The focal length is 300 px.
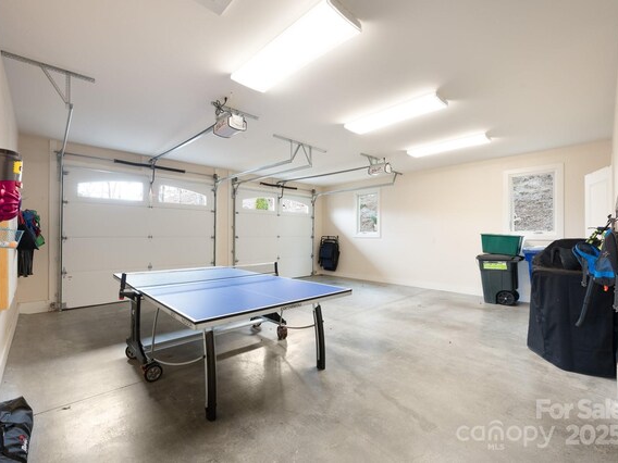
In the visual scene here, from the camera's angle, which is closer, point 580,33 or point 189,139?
point 580,33

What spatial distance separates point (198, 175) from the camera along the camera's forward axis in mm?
6491

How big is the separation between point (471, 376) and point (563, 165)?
14.9 ft

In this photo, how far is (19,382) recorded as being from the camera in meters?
2.54

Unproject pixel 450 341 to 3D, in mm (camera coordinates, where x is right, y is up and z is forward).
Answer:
(1714, -1338, 3693)

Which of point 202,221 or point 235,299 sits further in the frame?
point 202,221

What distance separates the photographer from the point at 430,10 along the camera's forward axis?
2.07 meters

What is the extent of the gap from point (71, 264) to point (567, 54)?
272 inches

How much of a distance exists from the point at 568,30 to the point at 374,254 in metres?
6.20

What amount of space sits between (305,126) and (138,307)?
304cm

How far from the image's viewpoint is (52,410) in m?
2.18

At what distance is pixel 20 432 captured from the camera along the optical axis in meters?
1.75

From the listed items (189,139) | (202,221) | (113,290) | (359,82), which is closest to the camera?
(359,82)

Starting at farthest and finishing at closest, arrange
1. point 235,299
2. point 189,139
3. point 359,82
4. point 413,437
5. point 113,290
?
1. point 113,290
2. point 189,139
3. point 359,82
4. point 235,299
5. point 413,437

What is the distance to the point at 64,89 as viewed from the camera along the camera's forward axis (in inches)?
120

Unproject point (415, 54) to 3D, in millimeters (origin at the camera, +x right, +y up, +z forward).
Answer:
(892, 1495, 2567)

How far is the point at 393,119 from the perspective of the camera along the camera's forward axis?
375 centimetres

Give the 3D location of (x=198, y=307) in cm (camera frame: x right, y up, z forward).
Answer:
(-83, -57, 224)

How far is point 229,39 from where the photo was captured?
2329mm

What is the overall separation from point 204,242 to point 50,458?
504 cm

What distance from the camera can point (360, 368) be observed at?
294cm

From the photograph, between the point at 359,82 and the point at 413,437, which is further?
the point at 359,82

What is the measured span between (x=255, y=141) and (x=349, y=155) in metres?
1.89
